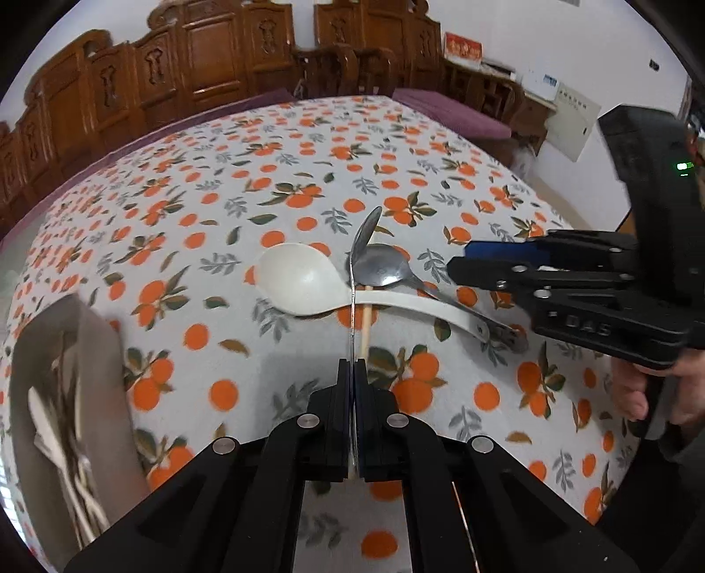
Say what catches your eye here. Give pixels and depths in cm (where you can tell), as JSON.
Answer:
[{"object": "orange-print cloth", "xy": [309, 154], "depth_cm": 31.9}, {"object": "metal spoon", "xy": [364, 234]}, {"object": "chopstick", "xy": [365, 337], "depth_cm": 18.1}, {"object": "grey tray", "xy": [99, 348]}, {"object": "white ladle", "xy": [300, 282], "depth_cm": 19.1}]

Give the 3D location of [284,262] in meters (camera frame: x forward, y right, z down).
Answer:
(0.191, -0.049, -0.027)

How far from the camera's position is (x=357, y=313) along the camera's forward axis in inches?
7.52

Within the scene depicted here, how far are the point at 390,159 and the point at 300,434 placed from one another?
0.346m

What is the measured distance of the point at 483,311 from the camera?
0.200 meters

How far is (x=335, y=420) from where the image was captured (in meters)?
0.085

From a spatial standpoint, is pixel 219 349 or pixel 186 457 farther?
pixel 219 349

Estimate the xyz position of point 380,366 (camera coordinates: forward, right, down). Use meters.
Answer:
(0.171, 0.018, 0.043)

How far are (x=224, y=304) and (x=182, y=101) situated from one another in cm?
112.0

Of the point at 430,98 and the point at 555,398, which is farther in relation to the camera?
the point at 430,98

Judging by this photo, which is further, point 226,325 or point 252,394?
point 226,325

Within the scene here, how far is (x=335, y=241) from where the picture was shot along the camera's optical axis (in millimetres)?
230

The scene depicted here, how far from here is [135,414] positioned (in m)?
0.132

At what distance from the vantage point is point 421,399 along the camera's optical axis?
0.160 m

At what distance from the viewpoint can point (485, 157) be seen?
377 millimetres

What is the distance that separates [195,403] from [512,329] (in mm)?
240

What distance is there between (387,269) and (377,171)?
166 millimetres

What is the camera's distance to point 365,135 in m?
0.370
